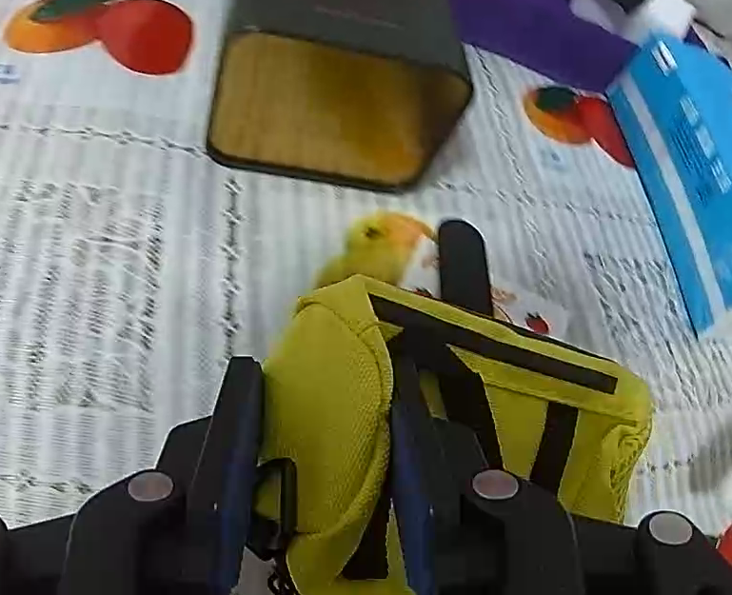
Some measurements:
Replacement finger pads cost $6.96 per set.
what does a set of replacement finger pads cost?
$6.96
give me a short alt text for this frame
Gripper holding a yellow and black bag
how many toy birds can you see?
one
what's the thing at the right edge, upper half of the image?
a blue box
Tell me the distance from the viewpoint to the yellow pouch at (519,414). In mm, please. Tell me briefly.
I'd say 143 millimeters.
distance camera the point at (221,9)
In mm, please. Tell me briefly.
Approximately 238 millimeters.
